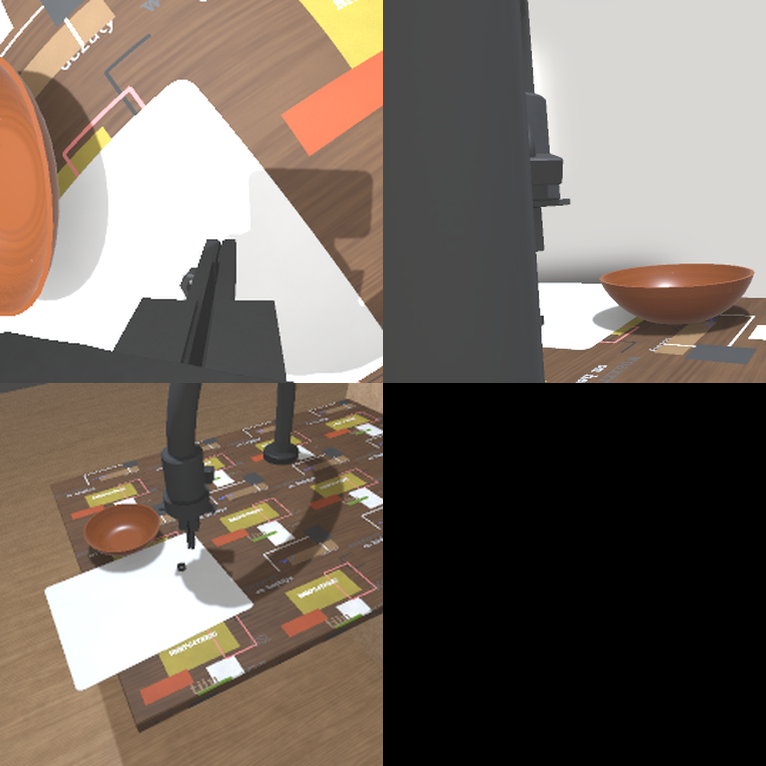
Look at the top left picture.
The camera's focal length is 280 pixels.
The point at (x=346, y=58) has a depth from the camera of 11.7 centimeters.
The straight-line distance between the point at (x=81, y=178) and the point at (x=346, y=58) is 15.5 centimeters.
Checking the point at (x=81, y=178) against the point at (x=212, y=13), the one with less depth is the point at (x=212, y=13).
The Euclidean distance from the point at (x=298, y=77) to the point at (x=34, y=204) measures 16.5 centimeters.
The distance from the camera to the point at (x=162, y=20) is 13.1 centimeters.
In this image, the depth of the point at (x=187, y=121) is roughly 13.8 centimeters.
